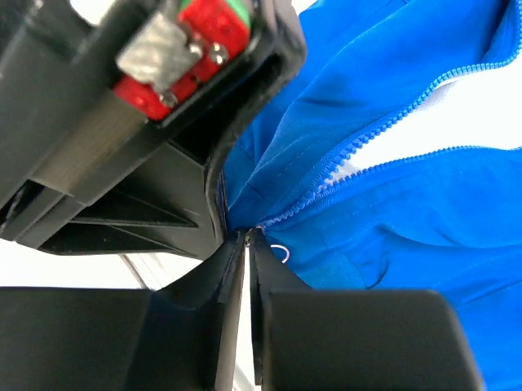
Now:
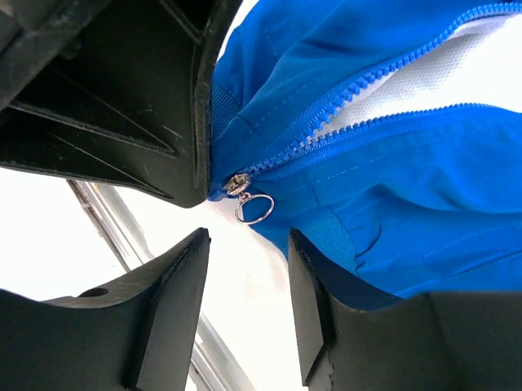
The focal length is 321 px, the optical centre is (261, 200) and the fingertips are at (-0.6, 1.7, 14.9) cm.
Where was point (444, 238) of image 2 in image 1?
[447, 270]
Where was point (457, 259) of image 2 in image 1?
[462, 289]
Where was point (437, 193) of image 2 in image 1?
[434, 230]
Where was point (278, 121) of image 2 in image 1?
[282, 187]
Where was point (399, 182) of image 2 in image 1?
[397, 222]
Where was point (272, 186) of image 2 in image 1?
[284, 235]
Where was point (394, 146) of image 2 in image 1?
[389, 190]
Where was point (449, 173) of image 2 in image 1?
[442, 213]
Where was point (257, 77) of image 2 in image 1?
[265, 131]
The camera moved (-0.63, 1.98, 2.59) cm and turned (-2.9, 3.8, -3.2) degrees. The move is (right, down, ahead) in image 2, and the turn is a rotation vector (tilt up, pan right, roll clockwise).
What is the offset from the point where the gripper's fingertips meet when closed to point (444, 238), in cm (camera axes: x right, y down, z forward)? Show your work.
In image 1: (447, 270)
Lens distortion: small
Without the rotation = (447, 270) rotated by (2.9, -3.8, 3.2) degrees = (414, 260)
Disparity in x = 414 - 444 = -30 px
Pixels from centre = 414 - 261 = 153 px
Depth = (focal length × move right - pixels from centre × move ahead) / disparity = (321 × (-0.63) - 153 × 2.59) / (-30) = (-202.23 - 396.27) / (-30) = -598.5 / (-30) = 19.9 cm
Right of the camera ≈ 11.5 cm
Down from the camera ≈ 2.4 cm
Offset = (right, down, depth) - fingertips = (11.5, 2.4, 19.9) - (-0.6, 1.7, 14.9) = (12.1, 0.7, 5.0) cm
Between the fingers? no
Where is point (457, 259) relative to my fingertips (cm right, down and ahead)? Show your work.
In image 1: (462, 289)
Lens distortion: small
Without the rotation = (462, 289) rotated by (2.9, -3.8, 3.2) degrees = (427, 279)
Disparity in x = 427 - 457 = -30 px
Pixels from centre = 427 - 261 = 166 px
Depth = (focal length × move right - pixels from centre × move ahead) / disparity = (321 × (-0.63) - 166 × 2.59) / (-30) = (-202.23 - 429.94) / (-30) = -632.17 / (-30) = 21.1 cm
Right of the camera ≈ 13.1 cm
Down from the camera ≈ 3.9 cm
Offset = (right, down, depth) - fingertips = (13.1, 3.9, 21.1) - (-0.6, 1.7, 14.9) = (13.7, 2.2, 6.2) cm
Between the fingers? no
